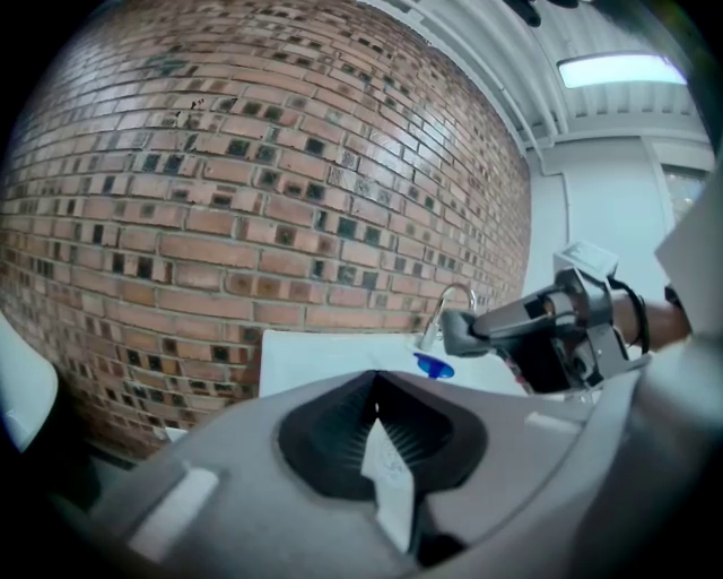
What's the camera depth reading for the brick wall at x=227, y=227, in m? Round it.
0.29 meters

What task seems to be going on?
Handling things at a sink

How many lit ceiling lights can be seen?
One

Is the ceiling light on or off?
The ceiling light is on.

